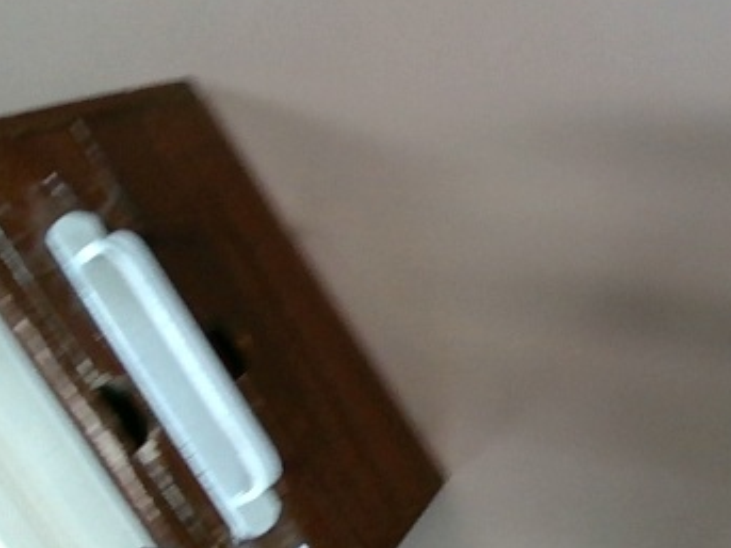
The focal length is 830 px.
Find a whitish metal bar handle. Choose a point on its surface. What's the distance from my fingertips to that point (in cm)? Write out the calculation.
Where the fingertips would meet: pixel (417, 522), depth ≈ 16.3 cm
Whitish metal bar handle: pixel (124, 288), depth ≈ 46.3 cm
Ahead = object depth - fingertip depth = 46.3 - 16.3 = 30.0 cm
Right of the fingertips ≈ -18.7 cm
Down from the fingertips ≈ -3.5 cm
Straight-line distance = √(ahead² + right² + down²) = √(30.0² + (-18.7)² + (-3.5)²) = 35.5 cm
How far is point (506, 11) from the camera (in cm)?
48.5
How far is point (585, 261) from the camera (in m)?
0.526
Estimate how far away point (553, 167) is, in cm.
51.0
